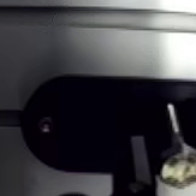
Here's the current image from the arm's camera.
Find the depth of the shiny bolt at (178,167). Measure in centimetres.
18.3 centimetres

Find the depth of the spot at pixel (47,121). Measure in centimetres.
21.3 centimetres

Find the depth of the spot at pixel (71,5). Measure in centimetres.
21.1 centimetres

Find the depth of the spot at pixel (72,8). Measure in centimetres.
21.5 centimetres

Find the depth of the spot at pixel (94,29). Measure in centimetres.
21.4 centimetres

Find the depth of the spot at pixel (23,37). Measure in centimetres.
21.5 centimetres

